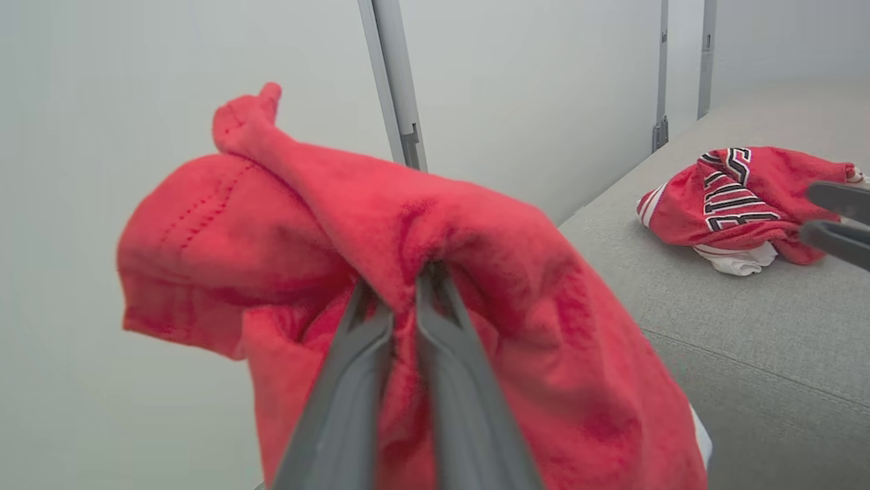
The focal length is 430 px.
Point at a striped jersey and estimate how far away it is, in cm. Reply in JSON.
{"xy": [733, 196], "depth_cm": 42.2}
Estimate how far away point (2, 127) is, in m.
0.387
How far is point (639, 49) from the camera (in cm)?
125.9
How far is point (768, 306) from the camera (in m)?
0.391
